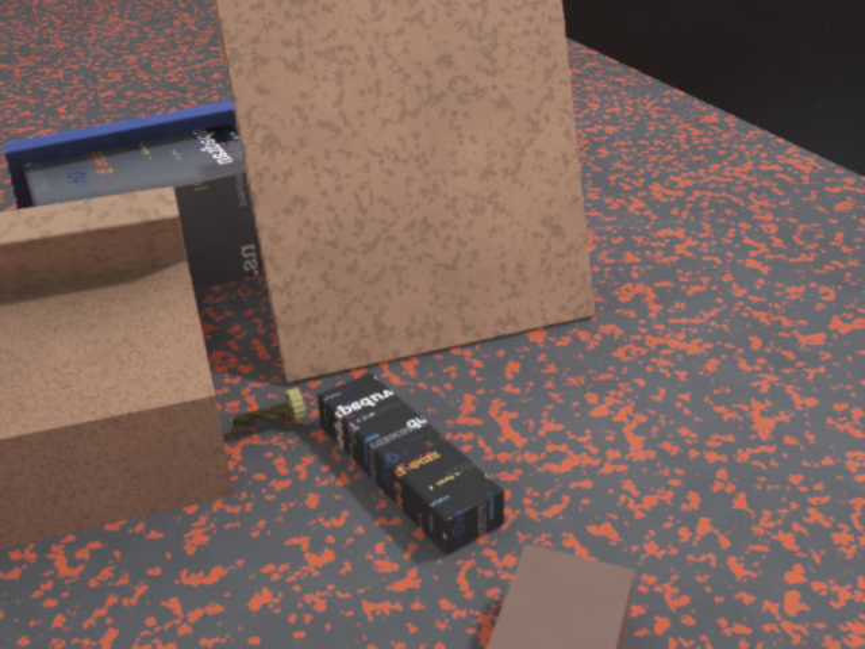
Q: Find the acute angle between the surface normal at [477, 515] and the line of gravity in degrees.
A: About 90°
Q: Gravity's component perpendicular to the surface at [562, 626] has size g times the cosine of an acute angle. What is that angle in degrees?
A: About 0°
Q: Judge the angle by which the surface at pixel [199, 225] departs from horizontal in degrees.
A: About 90°
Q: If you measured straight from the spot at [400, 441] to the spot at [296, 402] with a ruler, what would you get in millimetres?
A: About 45 mm
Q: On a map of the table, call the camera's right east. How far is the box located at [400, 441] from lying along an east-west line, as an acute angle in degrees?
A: About 55°
